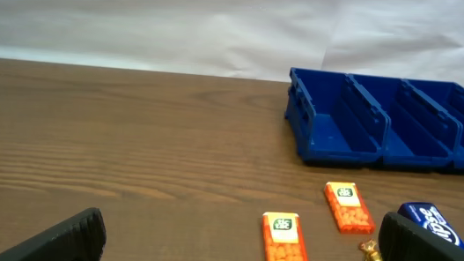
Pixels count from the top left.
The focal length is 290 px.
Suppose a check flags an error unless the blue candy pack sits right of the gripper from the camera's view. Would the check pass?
Yes.

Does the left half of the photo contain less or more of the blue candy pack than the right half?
Less.

